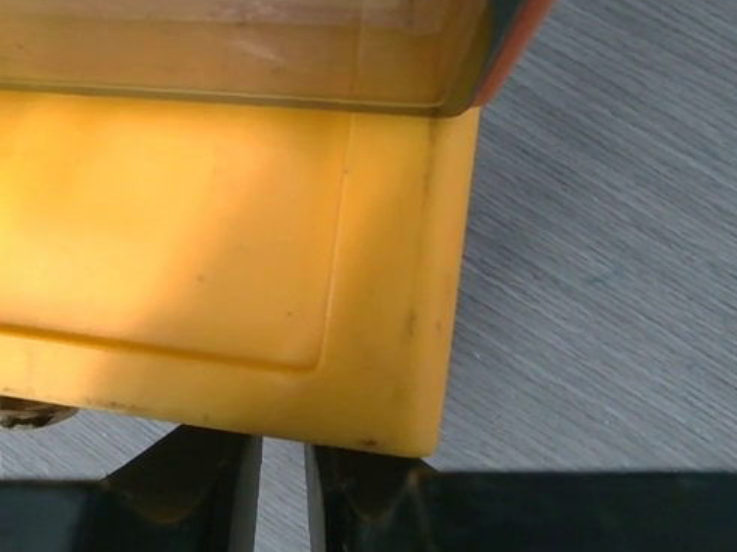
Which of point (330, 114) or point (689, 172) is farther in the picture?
point (689, 172)

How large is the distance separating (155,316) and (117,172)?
22 millimetres

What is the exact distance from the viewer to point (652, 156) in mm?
225

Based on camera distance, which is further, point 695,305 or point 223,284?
point 695,305

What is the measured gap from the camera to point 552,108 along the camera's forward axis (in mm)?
225

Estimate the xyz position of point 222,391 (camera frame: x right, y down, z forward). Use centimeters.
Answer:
(-2.1, 1.6, 8.9)

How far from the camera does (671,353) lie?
223 millimetres

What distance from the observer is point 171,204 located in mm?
93

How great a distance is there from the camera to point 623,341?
0.22 m

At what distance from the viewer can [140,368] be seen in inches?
3.50

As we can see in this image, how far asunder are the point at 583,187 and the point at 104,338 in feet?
0.58

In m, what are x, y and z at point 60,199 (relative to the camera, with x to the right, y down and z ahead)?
(-0.046, -0.011, 0.093)

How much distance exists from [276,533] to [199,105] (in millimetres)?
172

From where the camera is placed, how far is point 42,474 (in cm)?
22.3

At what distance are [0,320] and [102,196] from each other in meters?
0.02

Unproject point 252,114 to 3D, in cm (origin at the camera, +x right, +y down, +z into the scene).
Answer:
(-1.7, -2.4, 9.4)

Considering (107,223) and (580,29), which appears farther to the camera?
(580,29)

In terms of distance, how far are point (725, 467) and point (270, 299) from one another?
0.19 metres

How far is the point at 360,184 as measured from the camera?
0.304 ft

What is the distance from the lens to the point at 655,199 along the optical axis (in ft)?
0.73

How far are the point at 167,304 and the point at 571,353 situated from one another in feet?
0.54
